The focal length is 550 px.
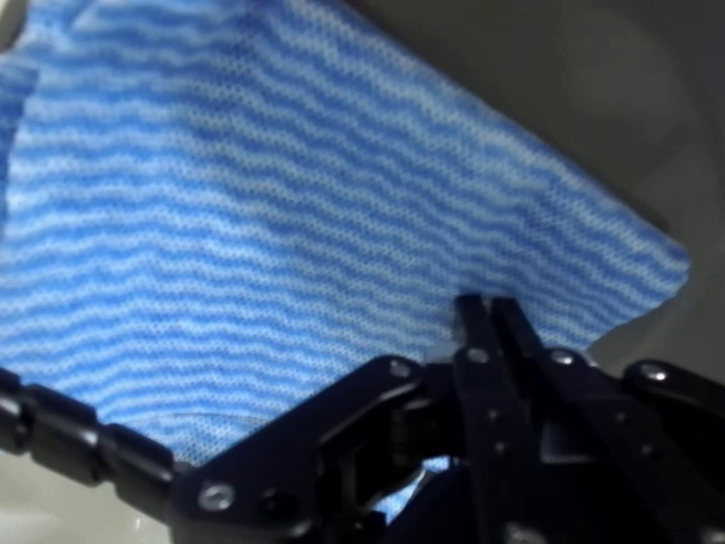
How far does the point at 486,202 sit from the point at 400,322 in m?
0.047

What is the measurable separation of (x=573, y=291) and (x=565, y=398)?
6.2cm

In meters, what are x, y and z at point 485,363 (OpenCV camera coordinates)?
(0.027, 0.021, 0.123)

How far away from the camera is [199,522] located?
8.0cm

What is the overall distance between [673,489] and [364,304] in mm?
107

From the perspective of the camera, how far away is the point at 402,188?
0.152m

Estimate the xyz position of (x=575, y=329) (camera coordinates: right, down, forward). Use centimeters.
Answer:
(6.5, 1.7, 16.7)

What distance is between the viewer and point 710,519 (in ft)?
0.230

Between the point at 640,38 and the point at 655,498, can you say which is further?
the point at 640,38

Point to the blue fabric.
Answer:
(237, 227)

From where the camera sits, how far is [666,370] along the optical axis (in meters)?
0.117

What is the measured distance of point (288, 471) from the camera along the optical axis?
90 mm

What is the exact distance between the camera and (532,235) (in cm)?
15.4

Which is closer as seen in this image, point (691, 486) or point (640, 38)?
point (691, 486)

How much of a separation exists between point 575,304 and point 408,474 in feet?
0.248

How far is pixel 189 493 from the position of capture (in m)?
0.085

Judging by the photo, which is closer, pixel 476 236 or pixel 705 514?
pixel 705 514

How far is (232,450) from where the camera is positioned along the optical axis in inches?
3.76
